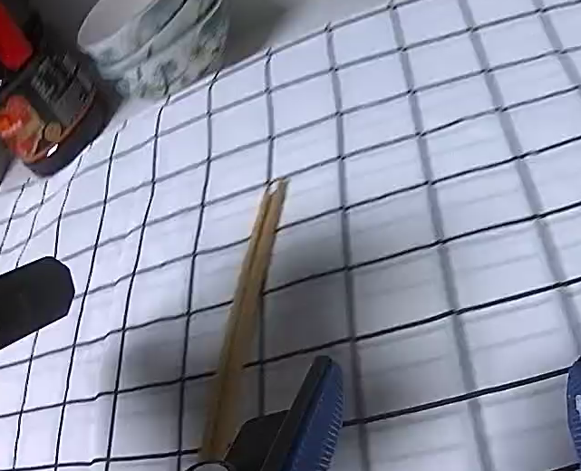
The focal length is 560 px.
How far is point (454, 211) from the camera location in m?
0.260

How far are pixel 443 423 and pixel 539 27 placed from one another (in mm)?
250

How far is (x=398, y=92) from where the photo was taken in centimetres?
33.0

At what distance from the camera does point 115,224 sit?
0.387m

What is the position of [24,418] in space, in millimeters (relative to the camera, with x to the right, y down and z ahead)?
(-181, 112, 320)

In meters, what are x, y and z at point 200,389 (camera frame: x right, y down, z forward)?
(-0.047, 0.074, 0.267)

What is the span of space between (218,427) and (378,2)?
1.125 feet

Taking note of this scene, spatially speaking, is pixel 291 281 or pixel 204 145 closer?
pixel 291 281

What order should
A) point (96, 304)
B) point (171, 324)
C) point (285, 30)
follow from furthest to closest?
point (285, 30) > point (96, 304) > point (171, 324)

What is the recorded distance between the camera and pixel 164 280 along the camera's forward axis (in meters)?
0.326

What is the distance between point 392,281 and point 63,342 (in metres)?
0.223

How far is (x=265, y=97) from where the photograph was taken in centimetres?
37.6

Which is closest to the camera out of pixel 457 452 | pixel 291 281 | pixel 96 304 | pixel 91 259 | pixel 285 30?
pixel 457 452

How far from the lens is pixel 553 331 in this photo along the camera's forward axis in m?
0.202

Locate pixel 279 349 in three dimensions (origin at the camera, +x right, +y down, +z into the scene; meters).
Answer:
(-0.006, 0.053, 0.260)

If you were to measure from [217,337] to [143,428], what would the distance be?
6.3cm

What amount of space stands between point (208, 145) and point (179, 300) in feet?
0.394

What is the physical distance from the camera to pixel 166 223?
0.357 m

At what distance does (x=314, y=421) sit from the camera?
0.100 meters

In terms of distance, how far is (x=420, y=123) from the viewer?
30.7 cm

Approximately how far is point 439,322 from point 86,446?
8.00 inches

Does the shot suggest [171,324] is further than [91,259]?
No

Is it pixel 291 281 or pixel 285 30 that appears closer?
pixel 291 281
